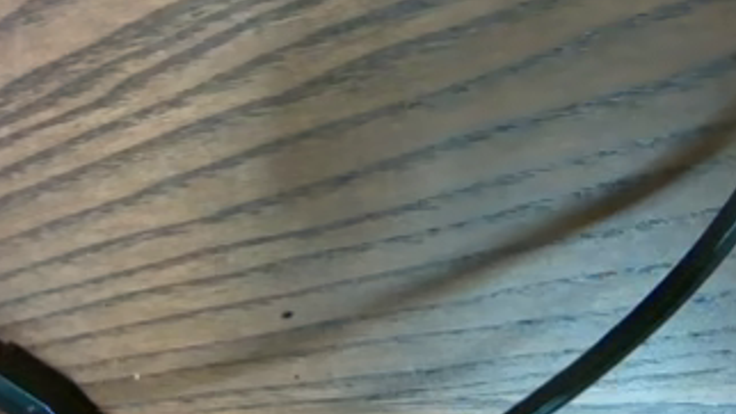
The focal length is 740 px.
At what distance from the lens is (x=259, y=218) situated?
0.159 metres

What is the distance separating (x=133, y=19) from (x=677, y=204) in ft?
0.354

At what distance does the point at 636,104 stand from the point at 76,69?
110mm

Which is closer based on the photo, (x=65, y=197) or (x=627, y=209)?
(x=627, y=209)

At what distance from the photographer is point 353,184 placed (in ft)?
0.485

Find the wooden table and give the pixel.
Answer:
(275, 81)

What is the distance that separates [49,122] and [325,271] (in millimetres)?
67

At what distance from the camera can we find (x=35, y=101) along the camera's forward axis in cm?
16.3

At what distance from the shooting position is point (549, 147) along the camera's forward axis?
13.2 cm

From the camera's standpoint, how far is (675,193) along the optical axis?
128 millimetres

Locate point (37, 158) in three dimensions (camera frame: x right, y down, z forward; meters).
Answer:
(-0.073, -0.011, 0.170)

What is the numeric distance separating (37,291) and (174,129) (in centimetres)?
6.6

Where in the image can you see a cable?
(707, 243)

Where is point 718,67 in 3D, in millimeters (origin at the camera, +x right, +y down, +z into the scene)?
(57, -23, 116)

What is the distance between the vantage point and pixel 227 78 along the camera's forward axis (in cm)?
14.6

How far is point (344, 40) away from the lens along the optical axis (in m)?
0.135

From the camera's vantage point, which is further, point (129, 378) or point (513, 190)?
point (129, 378)

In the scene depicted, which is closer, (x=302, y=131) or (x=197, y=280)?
(x=302, y=131)

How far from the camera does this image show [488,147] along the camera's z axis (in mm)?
135
